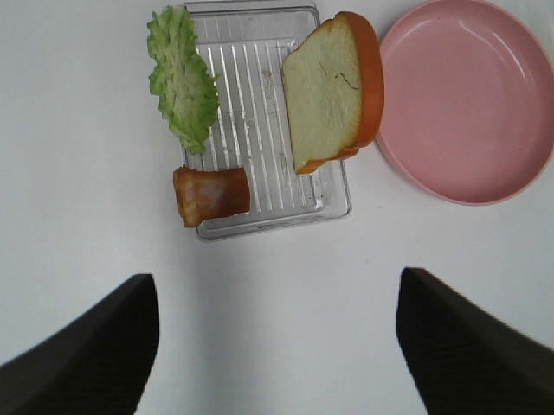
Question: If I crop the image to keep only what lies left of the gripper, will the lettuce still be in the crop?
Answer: yes

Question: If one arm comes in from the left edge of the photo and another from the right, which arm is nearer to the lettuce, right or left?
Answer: left

